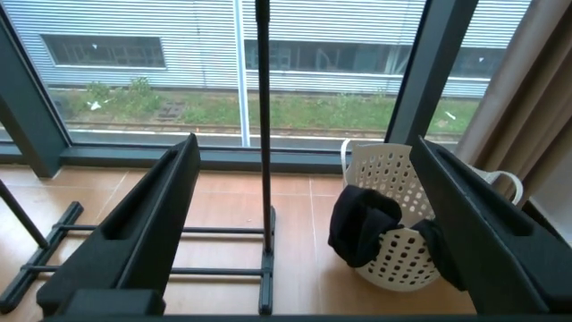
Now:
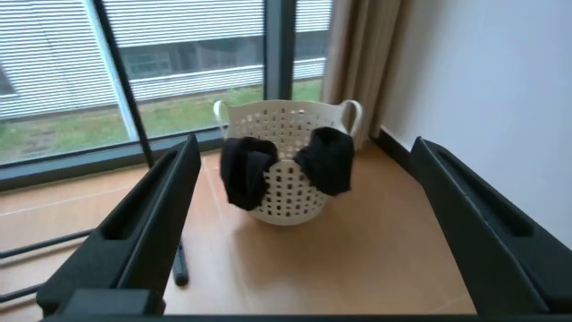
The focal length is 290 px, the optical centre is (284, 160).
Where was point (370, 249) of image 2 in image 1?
out of view
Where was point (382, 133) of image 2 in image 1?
[531, 207]
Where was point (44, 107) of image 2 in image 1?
[181, 82]
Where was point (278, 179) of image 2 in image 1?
[393, 244]
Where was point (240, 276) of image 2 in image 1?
out of view
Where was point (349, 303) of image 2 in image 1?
out of view
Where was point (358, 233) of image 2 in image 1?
out of view
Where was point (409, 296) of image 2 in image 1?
out of view
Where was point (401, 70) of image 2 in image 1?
out of view
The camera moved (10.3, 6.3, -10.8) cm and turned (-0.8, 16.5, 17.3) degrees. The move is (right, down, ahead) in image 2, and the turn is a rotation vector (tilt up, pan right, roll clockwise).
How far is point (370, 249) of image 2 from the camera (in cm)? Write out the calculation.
Same point in image 1: out of view, so can't triangulate
Depth ≈ 87.5 cm
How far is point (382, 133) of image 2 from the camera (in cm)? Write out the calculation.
Same point in image 1: (531, 207)
Lens distortion: small
With the camera's turn undone = (531, 207) rotated by (0.8, -16.5, -17.3) degrees = (415, 144)
Parallax in x = 415 − 382 = 33 px
Pixels from centre = 415 − 284 = 131 px
Depth = (focal length × move right − pixels from centre × move ahead) / parallax = (290 × 10.3 − 131 × (-10.8)) / 33 = (2987 − (-1414.8)) / 33 = 4401.8 / 33 = 133.4 cm
